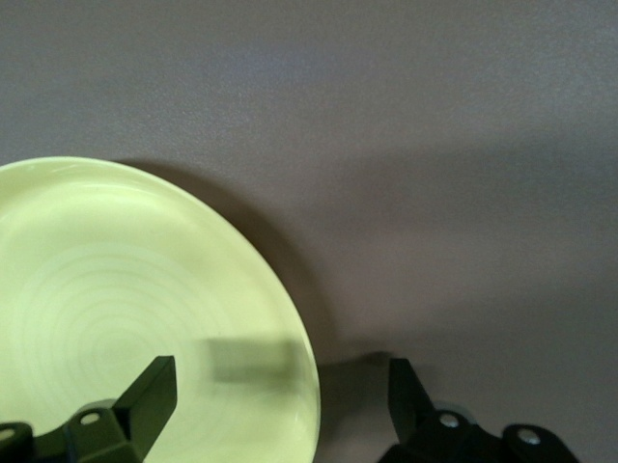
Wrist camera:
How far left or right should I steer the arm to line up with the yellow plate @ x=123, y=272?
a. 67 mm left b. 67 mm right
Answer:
a. 67 mm left
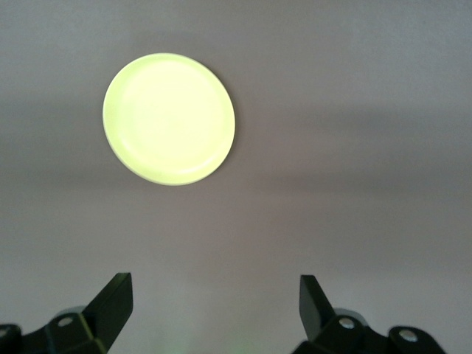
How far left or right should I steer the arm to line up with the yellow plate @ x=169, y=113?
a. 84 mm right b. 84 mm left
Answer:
b. 84 mm left
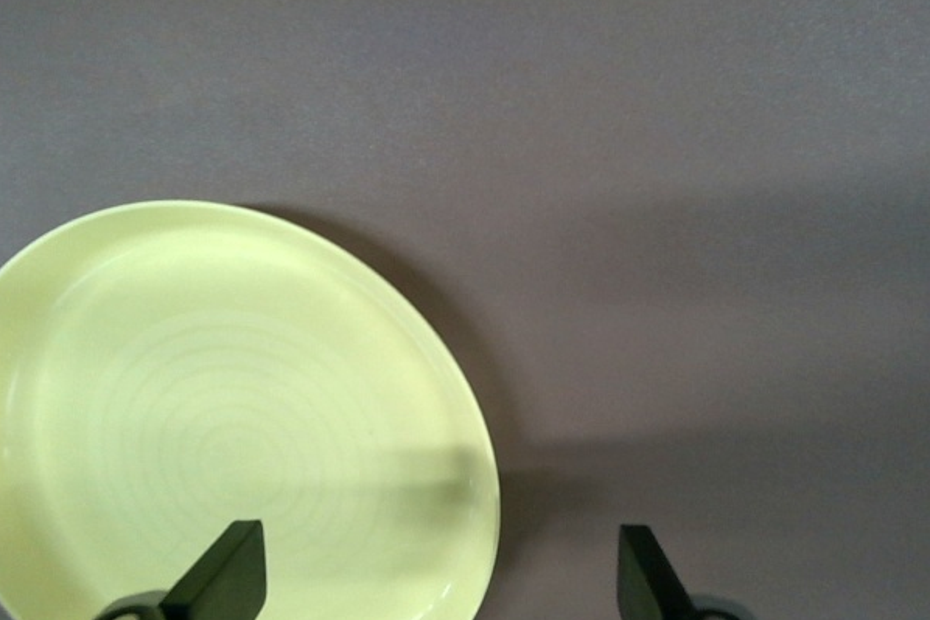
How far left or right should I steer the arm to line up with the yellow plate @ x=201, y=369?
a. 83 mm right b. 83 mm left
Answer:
b. 83 mm left
